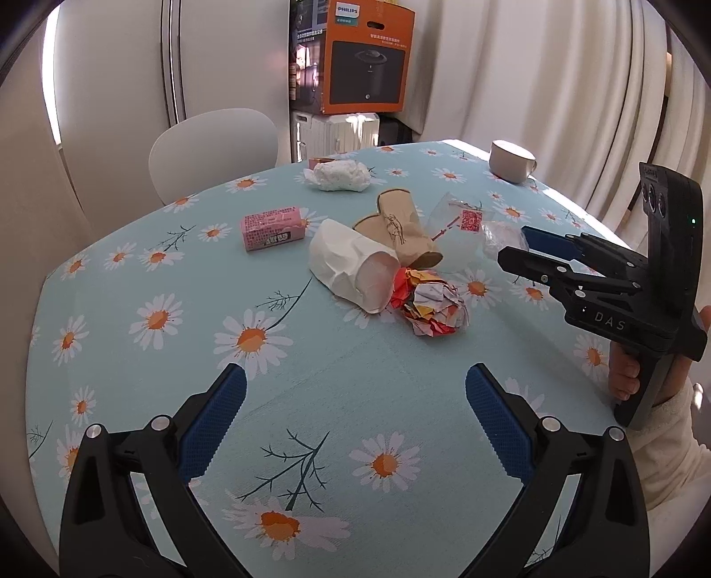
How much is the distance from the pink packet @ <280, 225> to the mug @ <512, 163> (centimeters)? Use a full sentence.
The direct distance between the pink packet @ <280, 225> and the mug @ <512, 163> works out to 46.3 centimeters.

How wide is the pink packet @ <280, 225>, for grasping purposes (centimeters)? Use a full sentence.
The true width of the pink packet @ <280, 225> is 3.5 centimeters.

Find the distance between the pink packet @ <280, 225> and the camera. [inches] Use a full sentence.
The pink packet @ <280, 225> lies at roughly 10.1 inches from the camera.

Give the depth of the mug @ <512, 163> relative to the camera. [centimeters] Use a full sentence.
The mug @ <512, 163> is at a depth of 43.5 centimeters.

